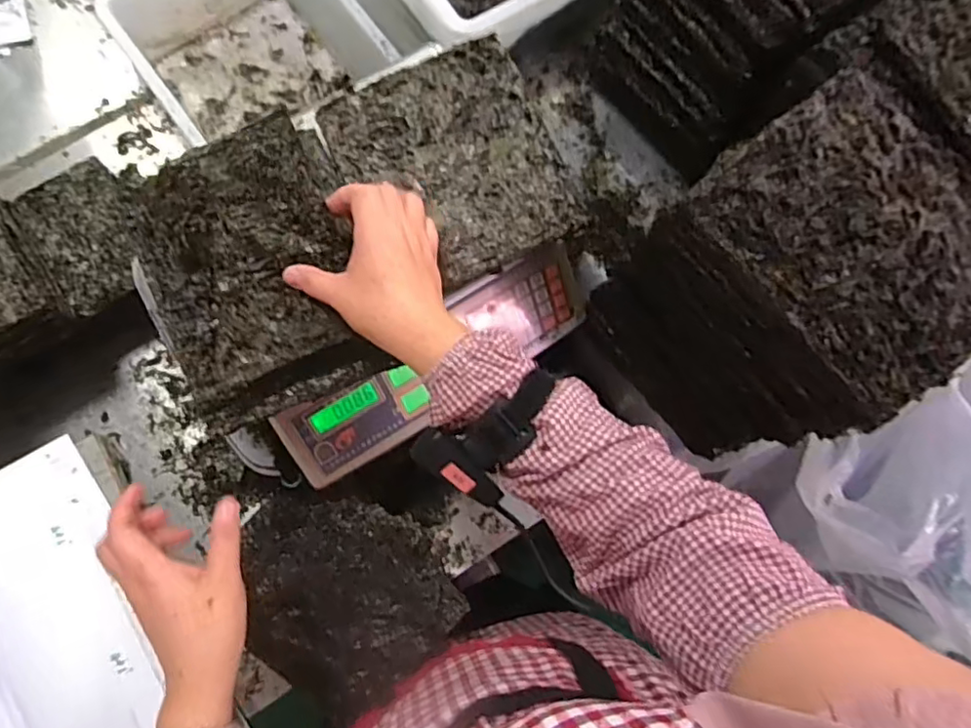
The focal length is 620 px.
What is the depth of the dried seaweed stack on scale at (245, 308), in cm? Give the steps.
Edge pixels: (202, 146), (313, 397)
Physical span ≈ 21.7 cm
Span in pixels = √((313 - 202)² + (397 - 146)²) = 274 px
Depth = focal length × physical span / span in pixels = 620 × 21.7 / 274 = 49.1 cm
